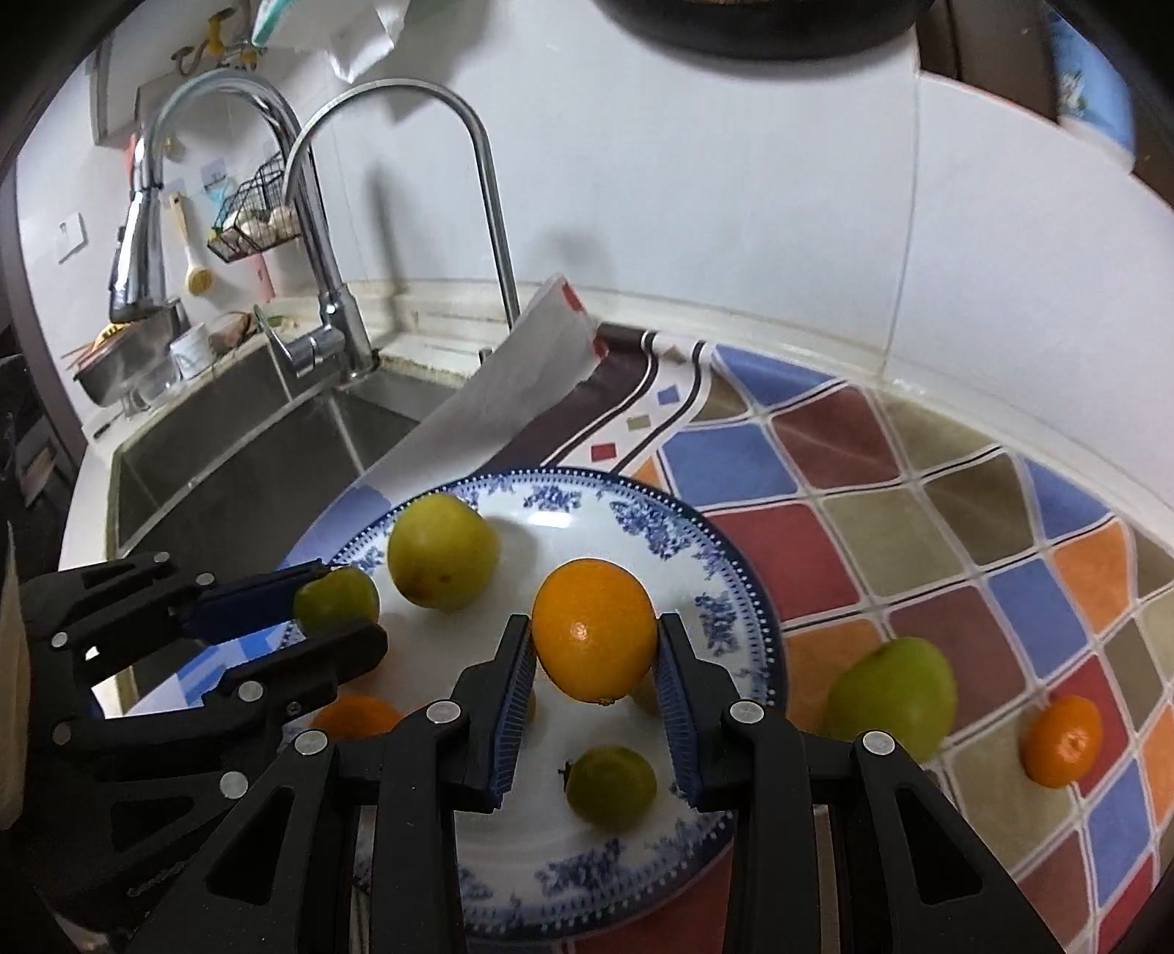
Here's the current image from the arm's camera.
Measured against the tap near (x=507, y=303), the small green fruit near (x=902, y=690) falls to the right in the image.
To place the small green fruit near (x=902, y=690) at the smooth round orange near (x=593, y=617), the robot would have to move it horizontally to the left in the image.
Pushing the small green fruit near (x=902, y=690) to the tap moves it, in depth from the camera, farther
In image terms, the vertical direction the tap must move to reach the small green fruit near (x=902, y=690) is down.
